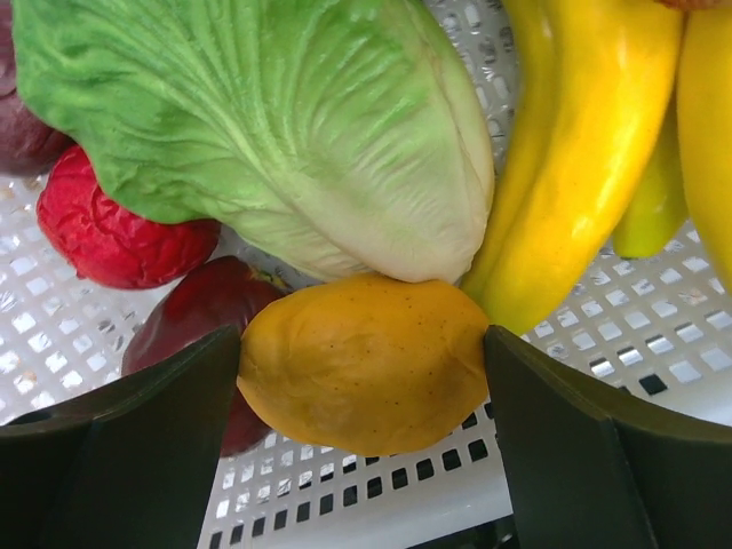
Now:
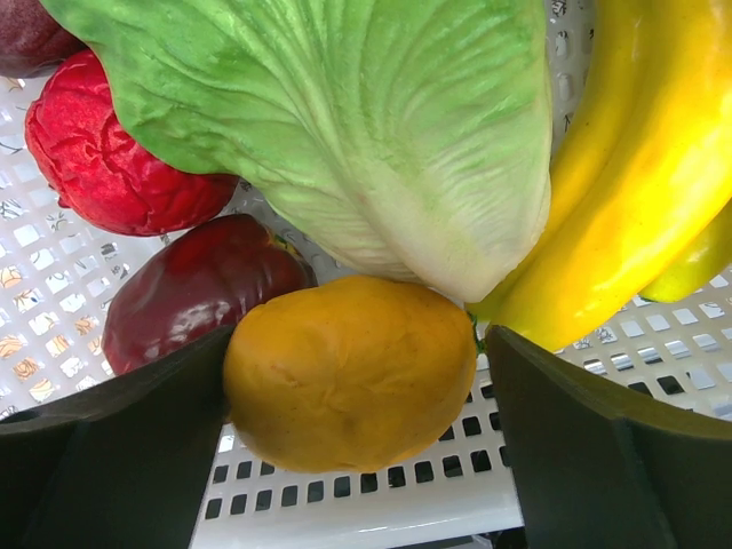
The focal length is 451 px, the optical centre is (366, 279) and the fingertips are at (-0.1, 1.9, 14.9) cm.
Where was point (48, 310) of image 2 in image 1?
[76, 368]
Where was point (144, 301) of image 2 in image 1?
[148, 343]
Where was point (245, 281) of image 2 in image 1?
[231, 313]
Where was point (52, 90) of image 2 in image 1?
[51, 180]
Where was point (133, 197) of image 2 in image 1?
[125, 252]
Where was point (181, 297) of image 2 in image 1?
[178, 335]
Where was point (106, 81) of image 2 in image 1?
[88, 160]
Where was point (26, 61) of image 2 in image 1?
[34, 161]
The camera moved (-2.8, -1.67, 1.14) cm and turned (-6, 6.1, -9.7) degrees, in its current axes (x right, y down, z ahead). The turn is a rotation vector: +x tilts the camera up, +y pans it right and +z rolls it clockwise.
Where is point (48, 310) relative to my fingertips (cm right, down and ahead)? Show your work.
Same point in image 1: (76, 368)
Lens distortion: small
With the camera's turn undone = (76, 368) rotated by (6, -6.1, 9.7) degrees = (-2, 268)
Disparity in x = -2 - 48 = -50 px
Pixels from centre = -2 - 366 = -368 px
Depth = (focal length · move right - pixels from centre · move ahead) / disparity = (451 · (-2.8) - (-368) · 1.14) / (-50) = (-1262.8 - (-419.52)) / (-50) = -843.28 / (-50) = 16.9 cm
Right of the camera ≈ -12.1 cm
Down from the camera ≈ 1.2 cm
From the fingertips = (right, down, depth) - fingertips = (-12.1, 1.2, 16.9) - (-0.1, 1.9, 14.9) = (-12.0, -0.7, 2.0) cm
Between the fingers? no
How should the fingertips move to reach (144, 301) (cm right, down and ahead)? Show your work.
Same point in image 1: (148, 343)
Lens distortion: small
With the camera's turn undone = (148, 343) rotated by (6, -6.1, 9.7) degrees = (83, 254)
Disparity in x = 83 - 144 = -61 px
Pixels from centre = 83 - 366 = -283 px
Depth = (focal length · move right - pixels from centre · move ahead) / disparity = (451 · (-2.8) - (-283) · 1.14) / (-61) = (-1262.8 - (-322.62)) / (-61) = -940.18 / (-61) = 15.4 cm
Right of the camera = (x - centre x) · depth / focal length = (144 - 366) · 15.4 / 451 = -7.6 cm
Down from the camera = (y - centre y) · depth / focal length = (301 - 279) · 15.4 / 451 = 0.8 cm
From the fingertips = (right, down, depth) - fingertips = (-7.6, 0.8, 15.4) - (-0.1, 1.9, 14.9) = (-7.5, -1.1, 0.5) cm
Between the fingers? no
